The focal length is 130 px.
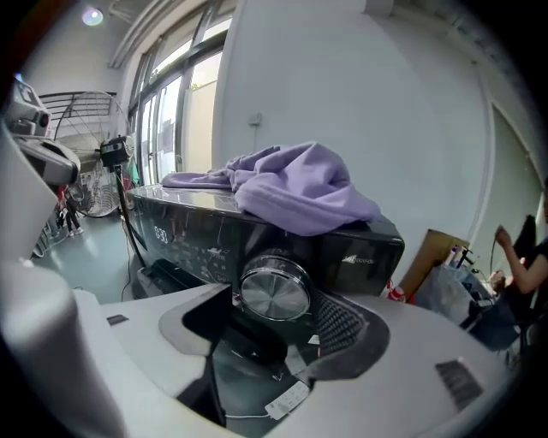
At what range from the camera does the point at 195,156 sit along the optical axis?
1335mm

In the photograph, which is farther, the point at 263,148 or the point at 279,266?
the point at 263,148

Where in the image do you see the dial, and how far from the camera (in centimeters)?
(274, 291), 7.9 centimeters

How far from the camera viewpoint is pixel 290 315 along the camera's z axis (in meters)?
0.08

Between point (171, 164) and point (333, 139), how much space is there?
2.03 meters

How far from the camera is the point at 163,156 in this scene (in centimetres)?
150.6

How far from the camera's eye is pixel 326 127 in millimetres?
609

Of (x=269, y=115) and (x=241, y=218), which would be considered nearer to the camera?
(x=241, y=218)

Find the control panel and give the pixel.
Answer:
(192,244)

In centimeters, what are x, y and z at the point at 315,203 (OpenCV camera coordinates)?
(2.6, -1.0, 7.7)

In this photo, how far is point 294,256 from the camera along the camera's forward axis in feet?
0.29

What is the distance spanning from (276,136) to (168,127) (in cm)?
181.5

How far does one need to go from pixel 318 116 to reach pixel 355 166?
357mm

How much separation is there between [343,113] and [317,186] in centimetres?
81.8

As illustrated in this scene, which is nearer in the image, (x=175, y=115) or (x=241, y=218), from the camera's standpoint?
(x=241, y=218)

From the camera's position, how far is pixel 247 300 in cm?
8.7

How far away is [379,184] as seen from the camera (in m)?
0.61

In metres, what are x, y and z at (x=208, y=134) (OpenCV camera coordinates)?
(-0.701, -0.918, 1.175)

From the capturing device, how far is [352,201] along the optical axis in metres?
0.07
